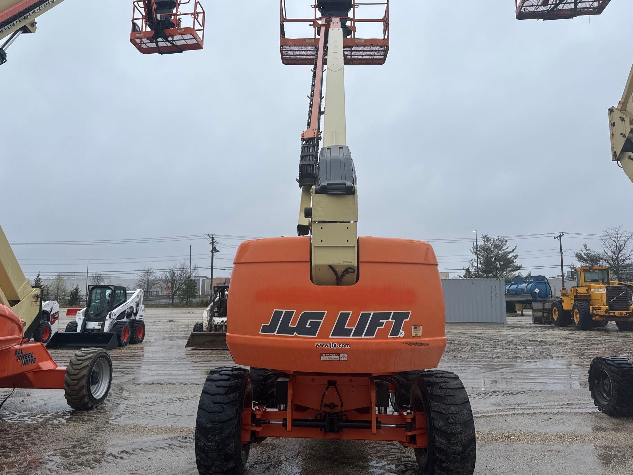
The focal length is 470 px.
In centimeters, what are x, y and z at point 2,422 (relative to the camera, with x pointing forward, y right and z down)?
(635, -424, 250)

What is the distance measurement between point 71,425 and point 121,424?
640 mm

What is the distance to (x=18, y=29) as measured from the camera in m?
7.25

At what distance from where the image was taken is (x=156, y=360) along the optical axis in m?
12.4

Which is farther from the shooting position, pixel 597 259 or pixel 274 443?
pixel 597 259

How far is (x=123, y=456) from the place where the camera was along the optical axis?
5.01 meters

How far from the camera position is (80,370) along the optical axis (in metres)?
6.72

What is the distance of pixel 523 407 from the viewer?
7.46 metres

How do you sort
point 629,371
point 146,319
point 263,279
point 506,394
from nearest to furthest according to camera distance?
1. point 263,279
2. point 629,371
3. point 506,394
4. point 146,319

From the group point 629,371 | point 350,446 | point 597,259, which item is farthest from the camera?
point 597,259

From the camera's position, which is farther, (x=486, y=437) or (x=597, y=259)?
(x=597, y=259)

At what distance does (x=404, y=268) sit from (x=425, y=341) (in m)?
0.61

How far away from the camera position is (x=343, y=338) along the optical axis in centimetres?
371

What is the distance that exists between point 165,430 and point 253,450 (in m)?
1.51

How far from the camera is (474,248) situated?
55.6 meters

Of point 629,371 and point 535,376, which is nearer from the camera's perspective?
point 629,371

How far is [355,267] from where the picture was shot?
3877mm

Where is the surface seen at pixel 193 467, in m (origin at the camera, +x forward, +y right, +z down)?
(4.65, -1.21, 2.27)

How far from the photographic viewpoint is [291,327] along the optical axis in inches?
149

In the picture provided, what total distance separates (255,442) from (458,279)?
24911mm

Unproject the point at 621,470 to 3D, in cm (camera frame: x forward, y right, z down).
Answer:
(470, 301, 230)

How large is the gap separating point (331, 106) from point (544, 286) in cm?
3496

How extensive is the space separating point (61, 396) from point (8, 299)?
88.9 inches
